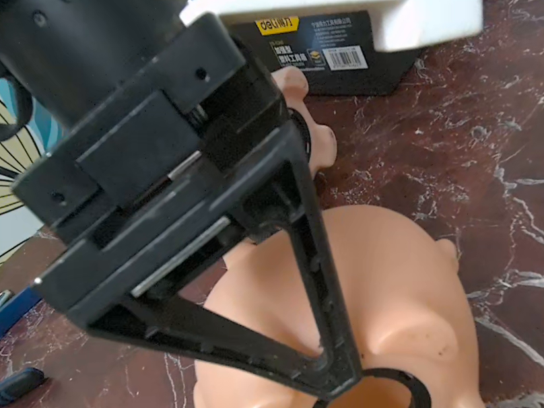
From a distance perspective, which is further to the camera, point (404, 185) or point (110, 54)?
point (404, 185)

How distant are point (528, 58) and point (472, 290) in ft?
0.67

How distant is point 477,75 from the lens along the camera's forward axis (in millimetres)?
359

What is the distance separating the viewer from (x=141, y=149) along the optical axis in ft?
0.39

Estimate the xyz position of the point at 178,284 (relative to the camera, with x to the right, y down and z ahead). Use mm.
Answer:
(-23, 19, 117)

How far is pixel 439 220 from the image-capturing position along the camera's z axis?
0.28 metres

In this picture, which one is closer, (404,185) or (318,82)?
(404,185)

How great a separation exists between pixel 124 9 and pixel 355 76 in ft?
0.97

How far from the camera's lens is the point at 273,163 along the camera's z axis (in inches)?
4.01

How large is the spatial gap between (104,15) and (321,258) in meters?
0.08

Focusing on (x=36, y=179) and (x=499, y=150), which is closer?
(x=36, y=179)

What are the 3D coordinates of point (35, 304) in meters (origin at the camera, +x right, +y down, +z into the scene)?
(-0.222, 0.093, 0.464)

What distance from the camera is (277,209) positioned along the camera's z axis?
109 millimetres

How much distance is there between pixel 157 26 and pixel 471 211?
0.21 m

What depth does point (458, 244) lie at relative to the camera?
10.13 inches

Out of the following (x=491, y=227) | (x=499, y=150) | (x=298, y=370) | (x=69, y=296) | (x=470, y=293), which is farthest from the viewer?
(x=499, y=150)

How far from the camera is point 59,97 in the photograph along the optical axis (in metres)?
0.14

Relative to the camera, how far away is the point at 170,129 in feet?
0.38

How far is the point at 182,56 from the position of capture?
0.11 meters

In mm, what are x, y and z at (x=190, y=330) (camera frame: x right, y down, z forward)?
(-20, 31, 120)

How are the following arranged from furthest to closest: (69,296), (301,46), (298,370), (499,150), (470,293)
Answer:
(301,46), (499,150), (470,293), (298,370), (69,296)

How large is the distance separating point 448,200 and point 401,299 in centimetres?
16.0
